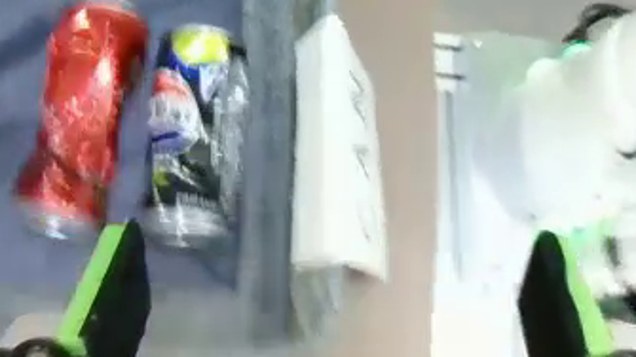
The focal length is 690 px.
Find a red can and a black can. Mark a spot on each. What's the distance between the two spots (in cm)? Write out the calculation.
Red can: pixel (82, 112), depth ≈ 35.0 cm
Black can: pixel (196, 133), depth ≈ 36.5 cm
Gap across the image ≈ 6.0 cm
Depth gap = 36.5 - 35.0 = 1.5 cm
Straight-line distance = √(gap across the image² + depth gap²) = √(6.0² + 1.5²) = 6.2 cm
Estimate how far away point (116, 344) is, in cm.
12.5
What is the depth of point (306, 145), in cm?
35.3
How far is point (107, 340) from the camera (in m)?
0.120
